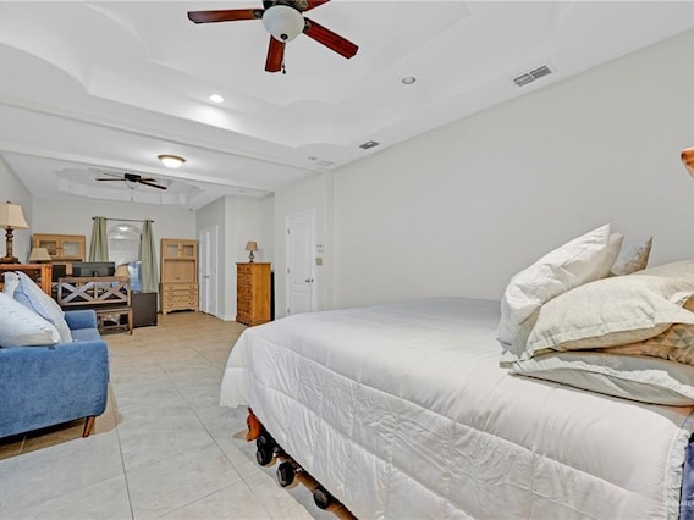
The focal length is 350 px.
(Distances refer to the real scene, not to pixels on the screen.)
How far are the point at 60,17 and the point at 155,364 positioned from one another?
3.18 m

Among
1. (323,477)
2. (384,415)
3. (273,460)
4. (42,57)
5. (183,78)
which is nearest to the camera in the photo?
(384,415)

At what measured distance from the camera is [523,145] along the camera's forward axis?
2.90 metres

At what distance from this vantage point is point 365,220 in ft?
14.5

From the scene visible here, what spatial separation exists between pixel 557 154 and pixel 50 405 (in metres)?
3.86

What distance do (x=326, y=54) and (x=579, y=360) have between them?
9.17 ft

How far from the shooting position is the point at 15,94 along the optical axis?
2.80 metres

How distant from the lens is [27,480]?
1787mm

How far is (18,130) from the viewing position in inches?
132

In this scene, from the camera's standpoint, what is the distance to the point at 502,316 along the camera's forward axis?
131cm

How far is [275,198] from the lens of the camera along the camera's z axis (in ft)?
20.2

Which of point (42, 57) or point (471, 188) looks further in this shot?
point (471, 188)

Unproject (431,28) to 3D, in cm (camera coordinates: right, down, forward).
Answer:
(60, -164, 246)

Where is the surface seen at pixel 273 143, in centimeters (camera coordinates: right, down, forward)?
(-83, -131, 389)

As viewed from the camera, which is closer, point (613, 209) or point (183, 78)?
point (613, 209)

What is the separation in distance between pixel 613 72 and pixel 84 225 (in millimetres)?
8813

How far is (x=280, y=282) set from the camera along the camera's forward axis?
6008 millimetres

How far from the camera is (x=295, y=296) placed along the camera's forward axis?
5.65 meters

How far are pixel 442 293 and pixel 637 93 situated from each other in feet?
6.82

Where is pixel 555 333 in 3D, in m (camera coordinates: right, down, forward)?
(0.57, 0.20, 0.95)

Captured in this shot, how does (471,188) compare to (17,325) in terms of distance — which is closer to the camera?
(17,325)

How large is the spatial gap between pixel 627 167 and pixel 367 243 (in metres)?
2.64

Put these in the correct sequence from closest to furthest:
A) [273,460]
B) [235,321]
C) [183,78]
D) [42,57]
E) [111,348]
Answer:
[273,460] → [42,57] → [183,78] → [111,348] → [235,321]
